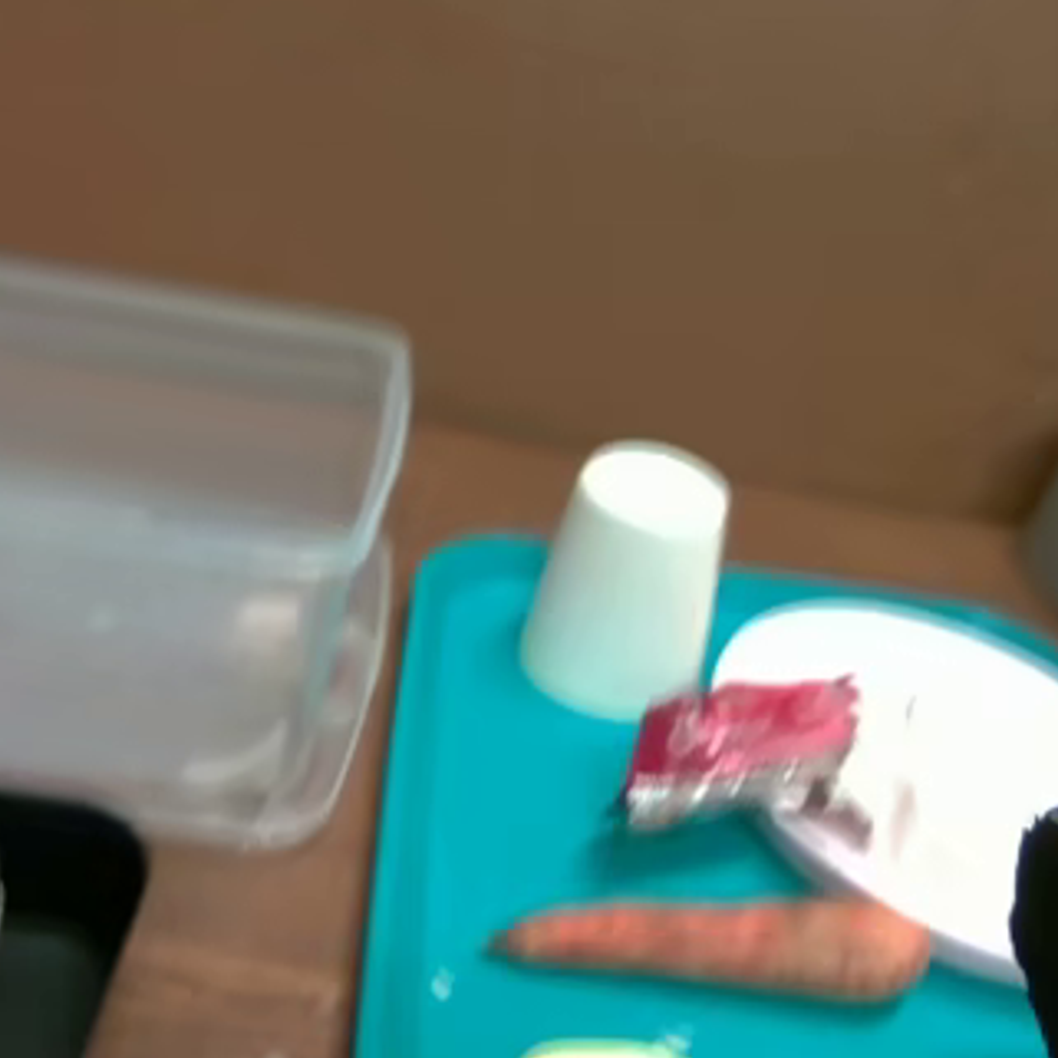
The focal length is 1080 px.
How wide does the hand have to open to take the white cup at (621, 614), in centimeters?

Somewhere near 6.2 cm.

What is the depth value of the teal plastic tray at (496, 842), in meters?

0.340 m.

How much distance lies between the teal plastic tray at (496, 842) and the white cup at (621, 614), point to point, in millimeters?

About 97 mm, straight-line.

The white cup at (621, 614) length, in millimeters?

It's about 105 mm long.

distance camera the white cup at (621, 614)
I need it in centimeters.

Approximately 39.6 cm.

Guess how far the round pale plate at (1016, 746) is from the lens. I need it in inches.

About 16.6 in from the camera.

